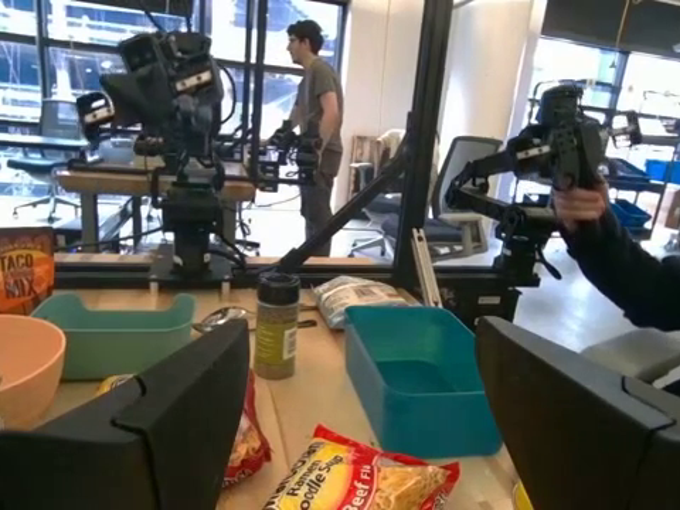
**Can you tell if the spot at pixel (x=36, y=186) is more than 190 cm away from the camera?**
Yes.

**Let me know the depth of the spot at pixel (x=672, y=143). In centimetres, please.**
I'd say 480.1 cm.

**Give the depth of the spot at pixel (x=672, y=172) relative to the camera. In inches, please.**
190.4 in.

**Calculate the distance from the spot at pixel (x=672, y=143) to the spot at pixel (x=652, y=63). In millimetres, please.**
Looks like 846 mm.

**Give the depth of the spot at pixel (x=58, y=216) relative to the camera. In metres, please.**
It's about 3.588 m away.

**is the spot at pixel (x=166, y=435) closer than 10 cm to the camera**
Yes.

